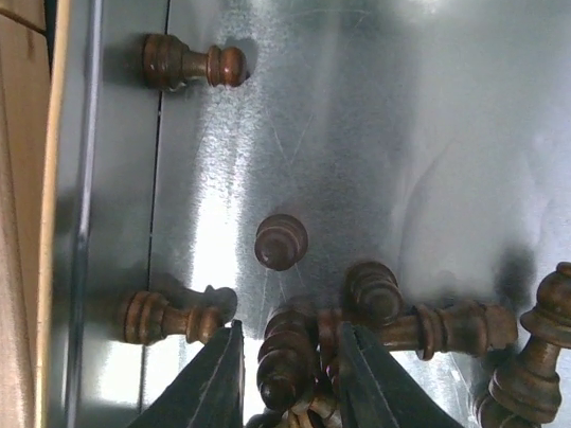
In this picture, how far from the camera is the spot at <239, 423>? Roughly is fine. Don't use digits. -> Nine centimetres.
Depth estimate for the spot at <178, 37>, please. Roughly is fine. Don't use digits. -> Thirteen centimetres.
Camera-wise, the spot at <439, 324> or the spot at <185, 395>, which is closer? -> The spot at <185, 395>.
How do the spot at <65, 55> and the spot at <476, 38> compare, which is closer to the camera? -> The spot at <65, 55>.
The spot at <185, 395> is how far from the spot at <439, 324>? Roughly is fine. Don't use digits. -> Eight centimetres.
In this picture, how far from the camera is the spot at <201, 297>? Roughly is fine. Don't use digits. -> Thirteen centimetres.
